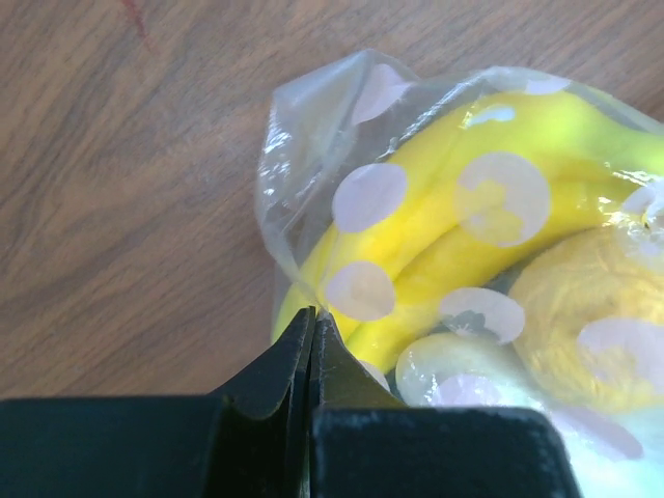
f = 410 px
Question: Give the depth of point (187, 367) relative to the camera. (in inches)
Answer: 8.6 inches

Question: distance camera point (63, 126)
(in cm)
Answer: 17.7 centimetres

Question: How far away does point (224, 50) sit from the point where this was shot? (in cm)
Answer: 16.9 centimetres

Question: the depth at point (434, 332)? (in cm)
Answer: 14.7 centimetres

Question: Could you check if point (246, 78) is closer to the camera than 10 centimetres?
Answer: No

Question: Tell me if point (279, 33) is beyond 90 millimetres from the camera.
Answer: Yes

